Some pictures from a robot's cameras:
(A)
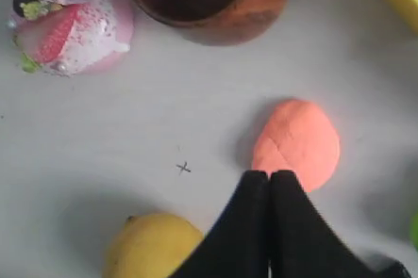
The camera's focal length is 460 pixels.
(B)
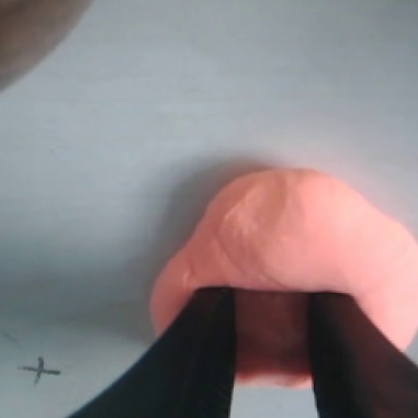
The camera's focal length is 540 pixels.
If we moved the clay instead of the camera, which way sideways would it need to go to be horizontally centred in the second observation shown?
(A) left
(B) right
A
